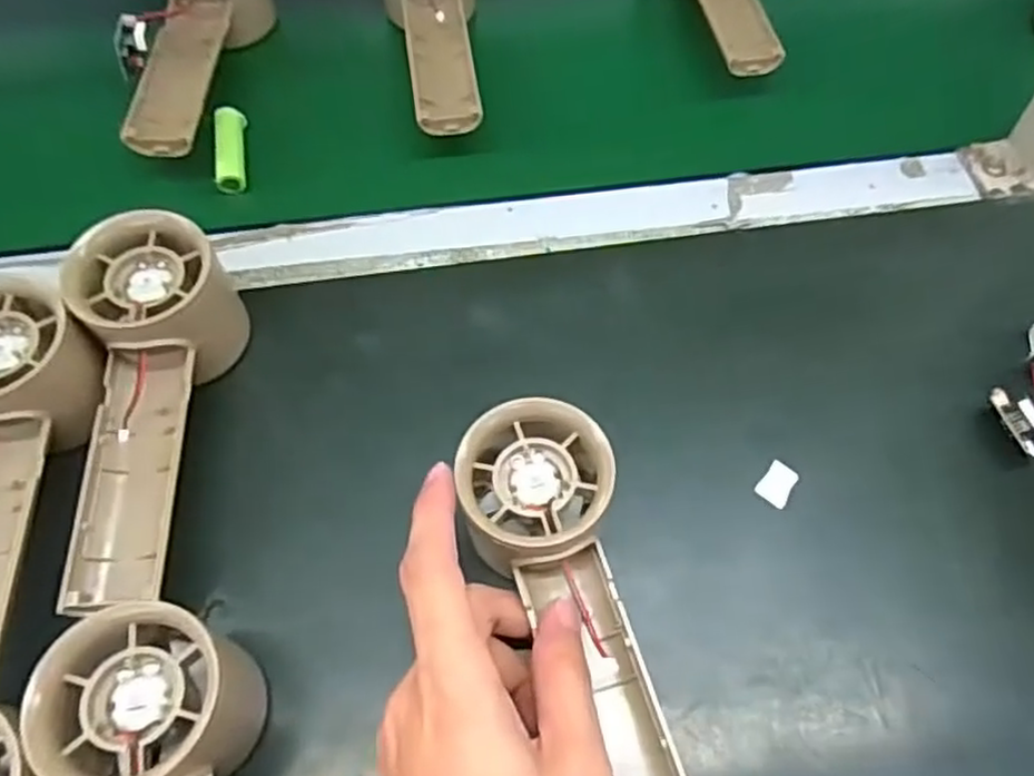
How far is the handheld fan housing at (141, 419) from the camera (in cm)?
31.4
